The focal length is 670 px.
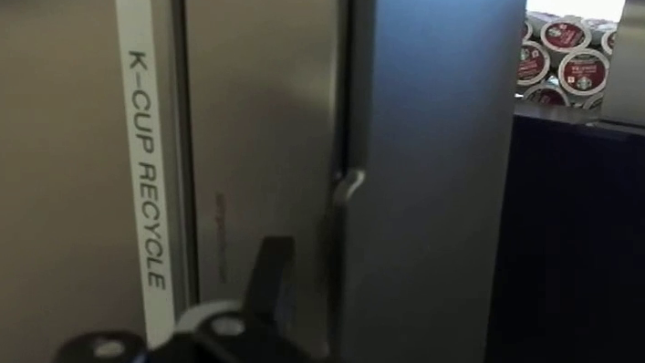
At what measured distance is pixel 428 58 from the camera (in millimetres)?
175

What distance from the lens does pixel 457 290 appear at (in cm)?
23.6

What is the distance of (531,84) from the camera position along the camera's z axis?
27.31 inches

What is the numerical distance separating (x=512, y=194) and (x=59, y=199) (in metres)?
0.29

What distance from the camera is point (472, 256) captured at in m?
0.24

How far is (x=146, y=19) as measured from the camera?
0.573 feet

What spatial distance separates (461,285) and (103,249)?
0.402 feet

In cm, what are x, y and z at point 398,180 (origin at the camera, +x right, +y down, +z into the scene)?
(2.0, 0.0, 17.7)

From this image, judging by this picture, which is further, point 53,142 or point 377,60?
point 53,142

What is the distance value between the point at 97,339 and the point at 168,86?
0.09 meters

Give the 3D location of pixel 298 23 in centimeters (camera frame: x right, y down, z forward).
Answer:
(-0.5, -3.5, 14.9)

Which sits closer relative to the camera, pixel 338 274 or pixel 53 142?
pixel 338 274

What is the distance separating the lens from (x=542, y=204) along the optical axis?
0.42m

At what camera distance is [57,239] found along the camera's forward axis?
0.741 feet

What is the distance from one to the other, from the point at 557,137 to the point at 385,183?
0.27 m

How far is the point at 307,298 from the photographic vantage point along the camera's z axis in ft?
0.58

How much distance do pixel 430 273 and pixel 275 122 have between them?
3.13 inches

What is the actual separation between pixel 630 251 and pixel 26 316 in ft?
1.08

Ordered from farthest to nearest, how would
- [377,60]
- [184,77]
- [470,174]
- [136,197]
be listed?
[470,174], [136,197], [184,77], [377,60]

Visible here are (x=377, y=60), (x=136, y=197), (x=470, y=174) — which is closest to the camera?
(x=377, y=60)

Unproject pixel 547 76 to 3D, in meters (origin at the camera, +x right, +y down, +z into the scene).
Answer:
(0.233, -0.109, 0.686)

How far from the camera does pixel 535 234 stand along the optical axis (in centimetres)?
42.6

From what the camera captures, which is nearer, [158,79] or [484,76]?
[158,79]
